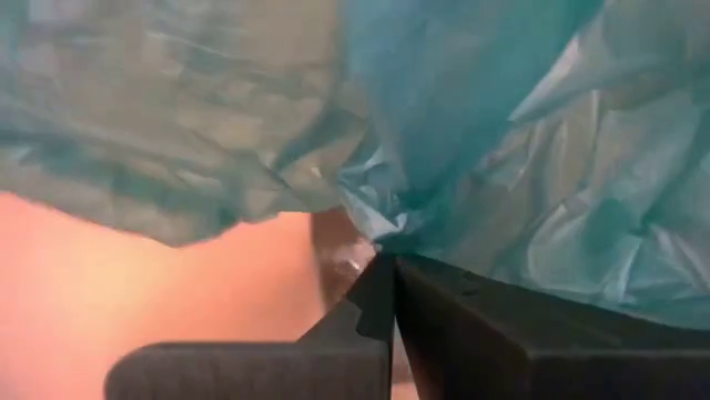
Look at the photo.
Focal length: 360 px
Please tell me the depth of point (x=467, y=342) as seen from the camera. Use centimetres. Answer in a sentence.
Along the camera's viewing axis, point (x=467, y=342) is 5.8 cm out.
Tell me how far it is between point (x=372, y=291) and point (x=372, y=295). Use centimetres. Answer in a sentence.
Point (x=372, y=291) and point (x=372, y=295) are 0.2 cm apart.
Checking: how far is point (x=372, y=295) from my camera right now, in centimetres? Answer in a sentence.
Seen from the camera, point (x=372, y=295) lies at a depth of 7.6 cm.
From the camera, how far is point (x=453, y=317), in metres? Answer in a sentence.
The camera sees point (x=453, y=317) at a depth of 0.064 m.
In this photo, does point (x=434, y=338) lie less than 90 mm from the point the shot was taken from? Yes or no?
Yes
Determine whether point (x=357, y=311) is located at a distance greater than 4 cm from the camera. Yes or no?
Yes
